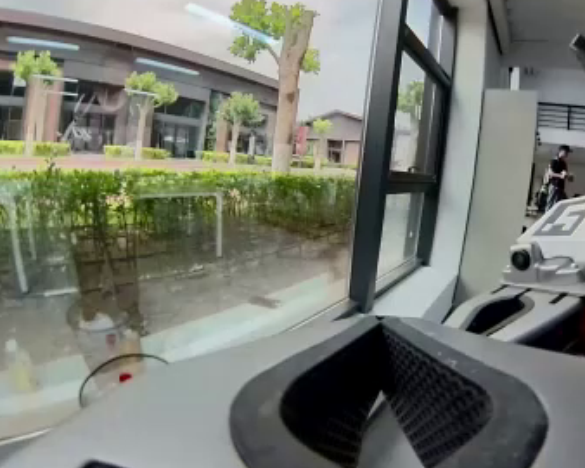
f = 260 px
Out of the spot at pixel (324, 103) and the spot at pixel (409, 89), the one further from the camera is the spot at pixel (409, 89).
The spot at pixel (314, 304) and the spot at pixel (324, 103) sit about 819 mm from each other.
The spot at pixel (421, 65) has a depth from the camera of 1062 mm.
